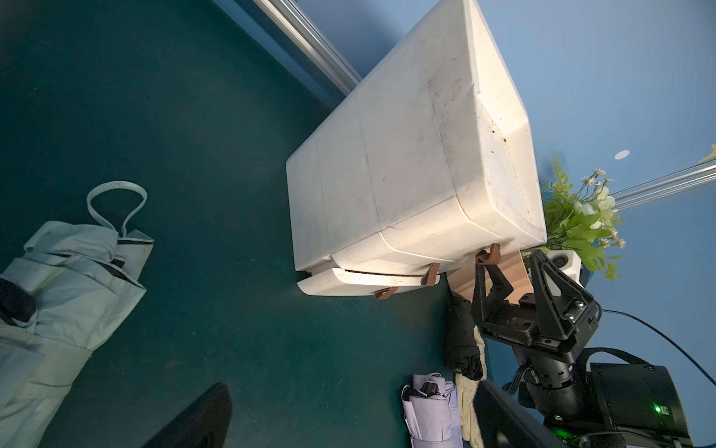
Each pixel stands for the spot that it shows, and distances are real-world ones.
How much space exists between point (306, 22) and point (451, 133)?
0.322m

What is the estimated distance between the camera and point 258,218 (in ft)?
1.043

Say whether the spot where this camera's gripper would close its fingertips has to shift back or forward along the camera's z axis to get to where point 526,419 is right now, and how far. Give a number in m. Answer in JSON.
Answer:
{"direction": "back", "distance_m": 0.025}

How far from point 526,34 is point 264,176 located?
47.0 centimetres

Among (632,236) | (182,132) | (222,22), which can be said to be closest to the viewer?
(182,132)

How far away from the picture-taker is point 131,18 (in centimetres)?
27.7

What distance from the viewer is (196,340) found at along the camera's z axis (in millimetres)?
238

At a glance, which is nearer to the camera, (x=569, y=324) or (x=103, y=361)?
(x=103, y=361)

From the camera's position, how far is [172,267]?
24.0 cm

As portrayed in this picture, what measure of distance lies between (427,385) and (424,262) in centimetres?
23.0

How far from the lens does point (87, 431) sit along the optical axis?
179mm

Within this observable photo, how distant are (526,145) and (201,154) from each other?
0.440 metres

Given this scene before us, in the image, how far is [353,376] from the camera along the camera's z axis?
355 millimetres

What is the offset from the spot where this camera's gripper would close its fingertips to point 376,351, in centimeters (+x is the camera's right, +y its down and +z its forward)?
(3.6, 12.1, 30.5)

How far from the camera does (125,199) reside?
0.230m

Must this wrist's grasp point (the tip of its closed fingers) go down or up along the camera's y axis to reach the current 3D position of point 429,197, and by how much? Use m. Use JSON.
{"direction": "up", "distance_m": 0.080}

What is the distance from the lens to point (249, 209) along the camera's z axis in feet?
1.024

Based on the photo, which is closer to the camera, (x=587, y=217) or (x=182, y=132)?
(x=182, y=132)

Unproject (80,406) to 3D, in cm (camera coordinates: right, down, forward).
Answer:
(-19.9, 11.4, 18.0)

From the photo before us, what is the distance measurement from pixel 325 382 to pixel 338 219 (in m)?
0.199

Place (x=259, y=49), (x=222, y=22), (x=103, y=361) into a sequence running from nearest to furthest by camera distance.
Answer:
(x=103, y=361), (x=222, y=22), (x=259, y=49)

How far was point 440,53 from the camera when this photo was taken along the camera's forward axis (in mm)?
208

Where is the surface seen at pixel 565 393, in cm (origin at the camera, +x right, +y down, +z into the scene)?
(21.9, 15.1, 25.8)

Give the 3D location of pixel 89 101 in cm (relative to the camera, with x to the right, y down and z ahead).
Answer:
(-24.5, -11.8, 23.1)

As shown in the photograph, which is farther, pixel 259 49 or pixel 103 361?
pixel 259 49

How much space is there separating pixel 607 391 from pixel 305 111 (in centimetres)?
52.1

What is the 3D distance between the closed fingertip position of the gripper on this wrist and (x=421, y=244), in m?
0.157
